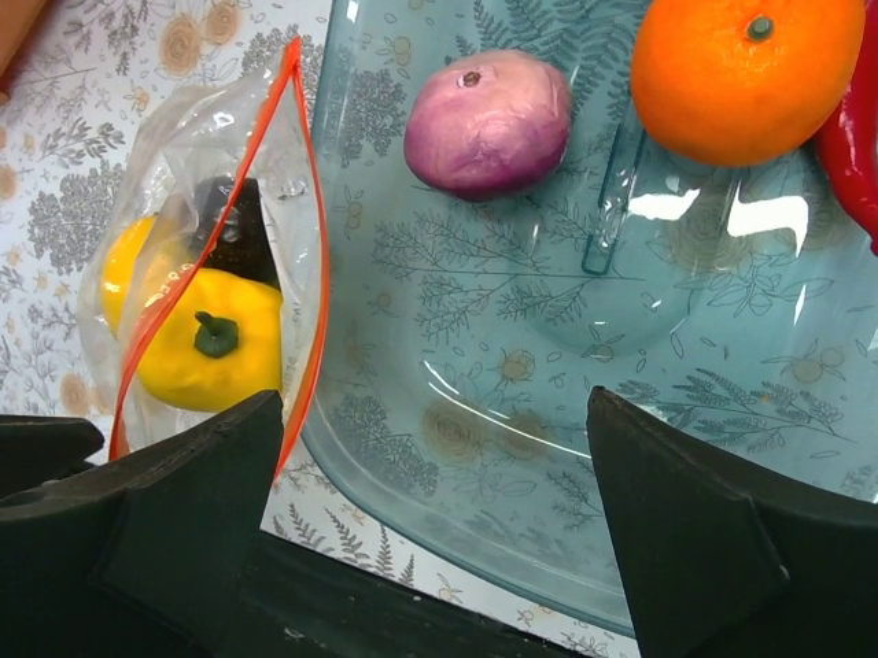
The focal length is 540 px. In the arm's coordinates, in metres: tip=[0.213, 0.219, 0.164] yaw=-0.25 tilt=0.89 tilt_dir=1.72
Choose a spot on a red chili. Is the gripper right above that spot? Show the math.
Red chili: at (845, 143)
Going straight down, the gripper lands at: (562, 352)
Offset right in the picture ≈ 0.114 m
Offset up in the picture ≈ 0.089 m
Picture right, in the arm's axes = (cos(yaw), sin(yaw)) = (cos(-0.25), sin(-0.25)) = (0.969, -0.247)
Picture up, in the arm's axes = (-sin(yaw), cos(yaw)) = (0.247, 0.969)
Move = offset right × picture right + offset up × picture up = 0.114 × (0.969, -0.247) + 0.089 × (0.247, 0.969) = (0.132, 0.058) m
Goal = tip + move = (0.213, 0.219) + (0.132, 0.058) = (0.345, 0.277) m
Length of the move = √(0.132² + 0.058²) = 0.144 m
Lined up (within 0.02 m)? 0.144 ≥ 0.02, so no
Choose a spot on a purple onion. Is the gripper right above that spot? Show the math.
Purple onion: at (489, 122)
Going straight down, the gripper lands at: (562, 352)
Offset right in the picture ≈ -0.015 m
Offset up in the picture ≈ 0.100 m
Picture right, in the arm's axes = (cos(yaw), sin(yaw)) = (cos(-0.25), sin(-0.25)) = (0.969, -0.247)
Picture up, in the arm's axes = (-sin(yaw), cos(yaw)) = (0.247, 0.969)
Move = offset right × picture right + offset up × picture up = -0.015 × (0.969, -0.247) + 0.100 × (0.247, 0.969) = (0.010, 0.101) m
Goal = tip + move = (0.213, 0.219) + (0.010, 0.101) = (0.223, 0.320) m
Length of the move = √(0.010² + 0.101²) = 0.101 m
Lined up (within 0.02 m)? 0.101 ≥ 0.02, so no
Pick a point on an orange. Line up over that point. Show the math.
Orange: at (738, 78)
Going straight down, the gripper lands at: (562, 352)
Offset right in the picture ≈ 0.074 m
Offset up in the picture ≈ 0.101 m
Picture right, in the arm's axes = (cos(yaw), sin(yaw)) = (cos(-0.25), sin(-0.25)) = (0.969, -0.247)
Picture up, in the arm's axes = (-sin(yaw), cos(yaw)) = (0.247, 0.969)
Move = offset right × picture right + offset up × picture up = 0.074 × (0.969, -0.247) + 0.101 × (0.247, 0.969) = (0.097, 0.080) m
Goal = tip + move = (0.213, 0.219) + (0.097, 0.080) = (0.310, 0.299) m
Length of the move = √(0.097² + 0.080²) = 0.126 m
Lined up before the move (within 0.02 m)? 0.126 ≥ 0.02, so no
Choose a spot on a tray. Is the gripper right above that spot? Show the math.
Tray: at (705, 294)
Going straight down, the gripper lands at: (562, 352)
Offset right in the picture ≈ 0.068 m
Offset up in the picture ≈ 0.031 m
Picture right, in the arm's axes = (cos(yaw), sin(yaw)) = (cos(-0.25), sin(-0.25)) = (0.969, -0.247)
Picture up, in the arm's axes = (-sin(yaw), cos(yaw)) = (0.247, 0.969)
Move = offset right × picture right + offset up × picture up = 0.068 × (0.969, -0.247) + 0.031 × (0.247, 0.969) = (0.074, 0.013) m
Goal = tip + move = (0.213, 0.219) + (0.074, 0.013) = (0.287, 0.232) m
Length of the move = √(0.074² + 0.013²) = 0.075 m
Lined up (within 0.02 m)? 0.075 ≥ 0.02, so no
